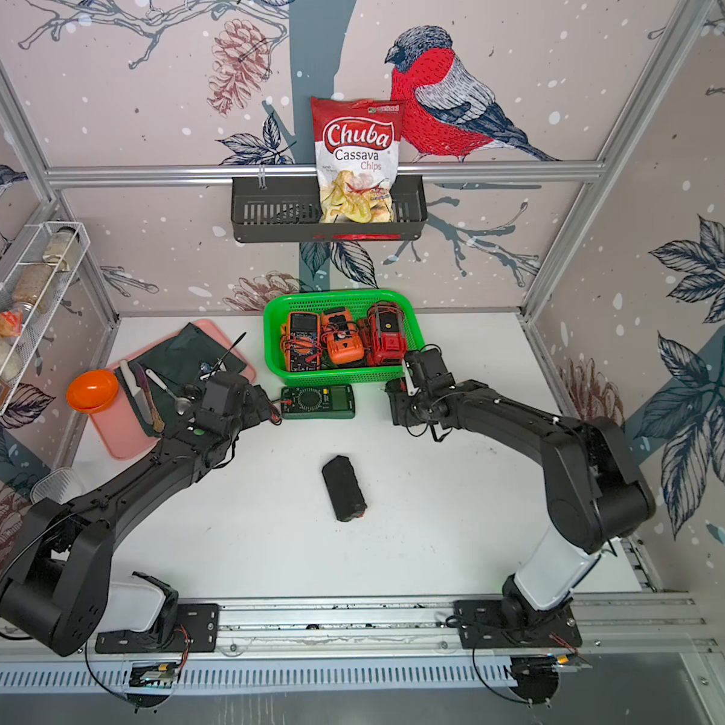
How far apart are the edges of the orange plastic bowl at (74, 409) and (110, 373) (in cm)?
10.9
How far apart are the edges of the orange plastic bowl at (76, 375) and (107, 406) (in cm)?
11.9
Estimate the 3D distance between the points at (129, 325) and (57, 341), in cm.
22.9
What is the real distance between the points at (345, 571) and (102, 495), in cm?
52.0
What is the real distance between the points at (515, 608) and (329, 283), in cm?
84.0
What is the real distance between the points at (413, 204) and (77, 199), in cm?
76.4
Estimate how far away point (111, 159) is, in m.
0.93
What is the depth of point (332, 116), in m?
0.83
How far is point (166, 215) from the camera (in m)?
1.06
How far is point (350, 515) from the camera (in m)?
0.84
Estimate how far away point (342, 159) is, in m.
0.84
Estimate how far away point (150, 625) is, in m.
0.63
